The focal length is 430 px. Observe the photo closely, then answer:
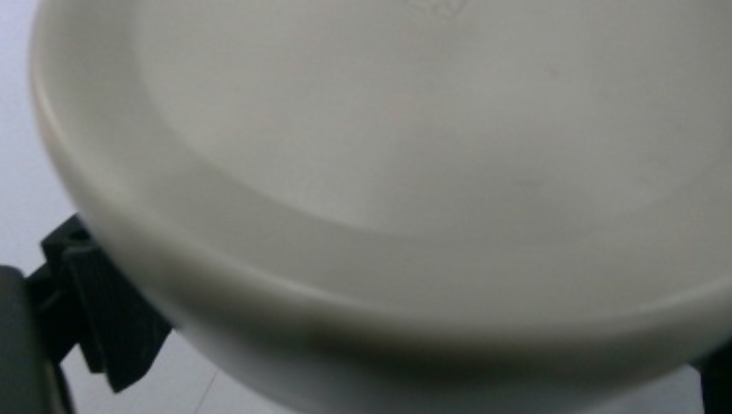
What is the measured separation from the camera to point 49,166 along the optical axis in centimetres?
24.0

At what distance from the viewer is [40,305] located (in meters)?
0.075

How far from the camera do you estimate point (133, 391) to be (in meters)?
0.177

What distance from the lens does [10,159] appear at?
0.243 m

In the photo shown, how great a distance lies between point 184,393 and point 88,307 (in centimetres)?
12.2

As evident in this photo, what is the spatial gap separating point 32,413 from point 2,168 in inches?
9.84

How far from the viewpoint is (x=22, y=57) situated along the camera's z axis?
0.952 feet

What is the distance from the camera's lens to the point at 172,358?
0.607 feet

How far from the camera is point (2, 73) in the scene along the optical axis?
0.921 feet

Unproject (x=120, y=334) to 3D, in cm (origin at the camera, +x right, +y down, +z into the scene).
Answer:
(-4.6, 2.4, 8.0)

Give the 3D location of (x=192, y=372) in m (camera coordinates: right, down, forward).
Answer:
(-0.075, 0.071, 0.182)

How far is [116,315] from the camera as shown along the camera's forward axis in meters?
0.078

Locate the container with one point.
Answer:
(424,202)

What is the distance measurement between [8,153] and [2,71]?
3.08 inches
